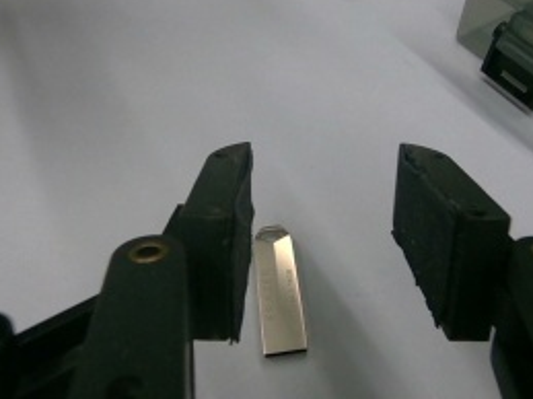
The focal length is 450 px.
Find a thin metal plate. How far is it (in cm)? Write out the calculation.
Pixel: (280, 301)
Edge pixels: (273, 226), (285, 353)
Apparent span = √((285 - 273)² + (353 - 226)²) = 128 px
True span ≈ 3.9 cm
Depth = focal length × true span / apparent span = 450 × 3.9 / 128 = 13.7 cm
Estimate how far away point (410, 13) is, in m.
0.213
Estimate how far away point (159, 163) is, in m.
0.166
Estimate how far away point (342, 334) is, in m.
0.127
